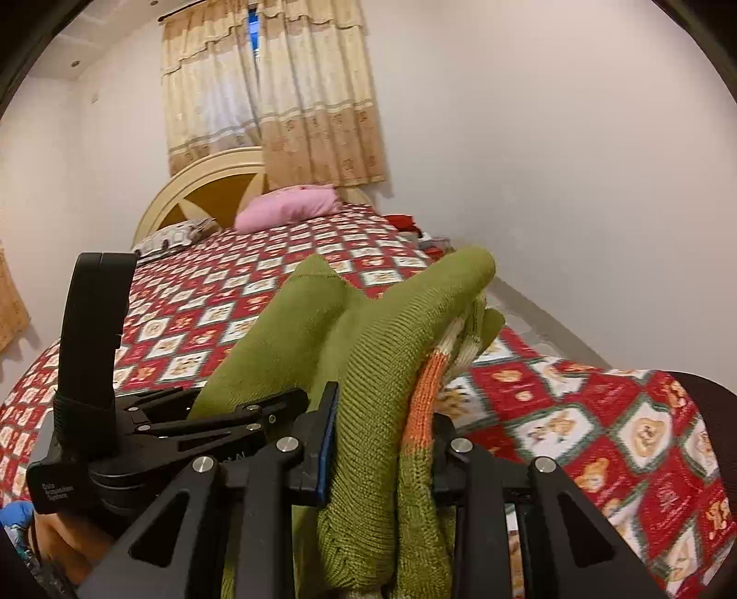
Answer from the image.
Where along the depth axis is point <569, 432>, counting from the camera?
Roughly 206 millimetres from the viewpoint.
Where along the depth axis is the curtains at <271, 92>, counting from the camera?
Roughly 1332 millimetres from the viewpoint.
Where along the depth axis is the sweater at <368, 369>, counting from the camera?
Roughly 103 millimetres from the viewpoint.
